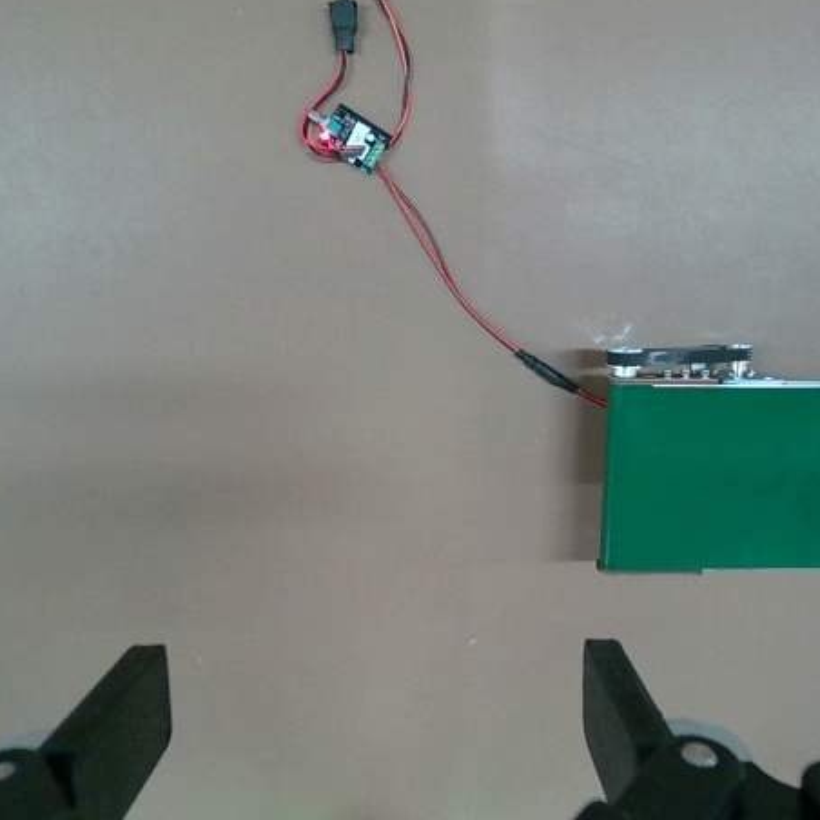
**Question:** the small circuit board, width
Tell me briefly.
**Answer:** The small circuit board: about 0.034 m.

**Question:** how long the small circuit board in real life
Tell me briefly.
**Answer:** Best guess, 0.052 m.

